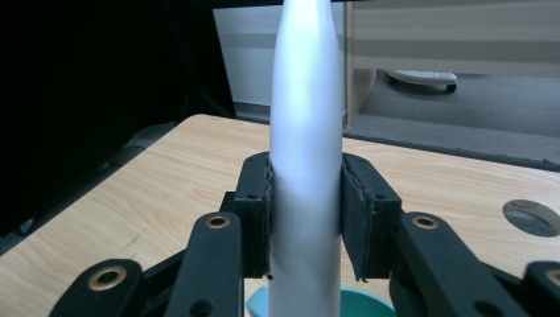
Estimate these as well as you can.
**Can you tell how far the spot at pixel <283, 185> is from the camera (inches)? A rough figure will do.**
approximately 4 in

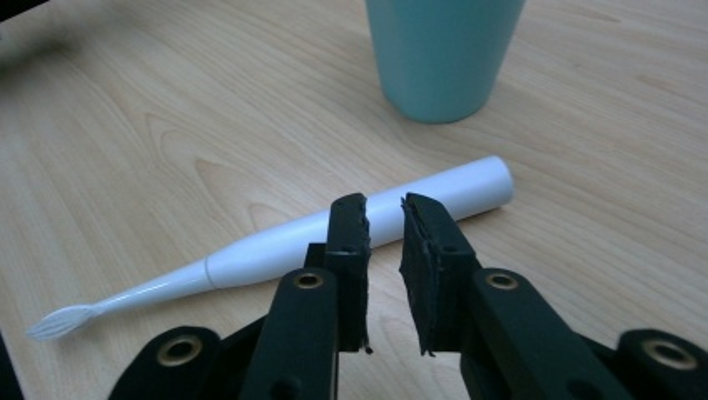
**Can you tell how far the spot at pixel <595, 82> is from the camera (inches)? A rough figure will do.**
approximately 9 in

